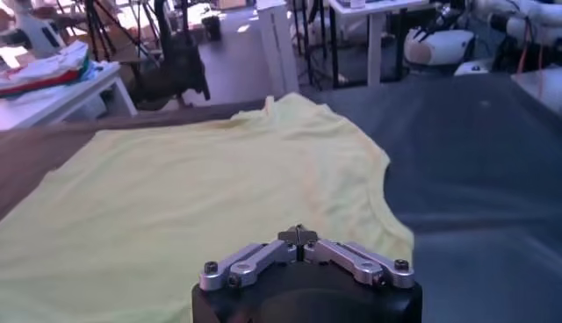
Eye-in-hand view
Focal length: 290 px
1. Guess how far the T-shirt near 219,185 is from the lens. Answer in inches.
17.0 inches.
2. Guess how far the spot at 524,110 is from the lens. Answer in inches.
18.2 inches.
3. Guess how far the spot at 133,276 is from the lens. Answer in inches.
12.6 inches.
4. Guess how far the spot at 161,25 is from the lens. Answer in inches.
66.6 inches.
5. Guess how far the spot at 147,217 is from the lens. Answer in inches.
15.6 inches.
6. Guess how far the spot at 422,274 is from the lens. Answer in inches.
10.9 inches.
